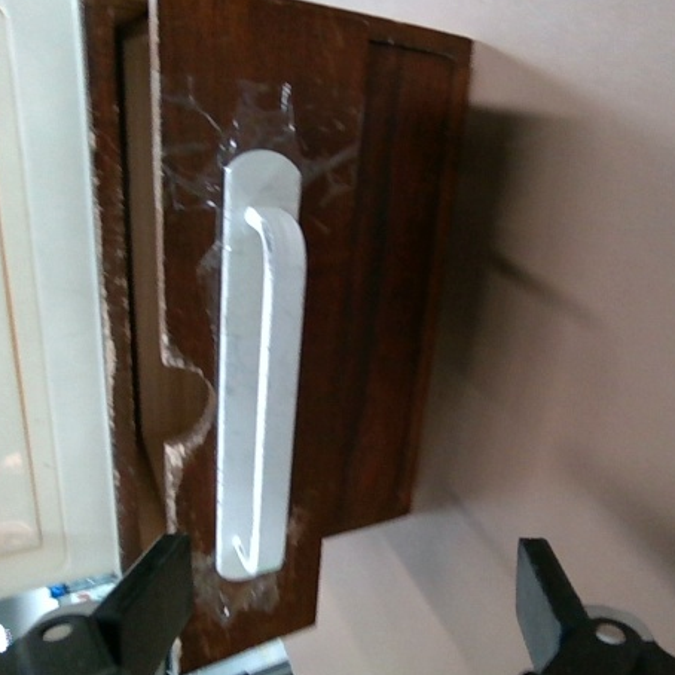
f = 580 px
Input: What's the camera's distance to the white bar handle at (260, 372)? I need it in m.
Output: 0.23 m
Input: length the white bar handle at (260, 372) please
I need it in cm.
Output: 19 cm
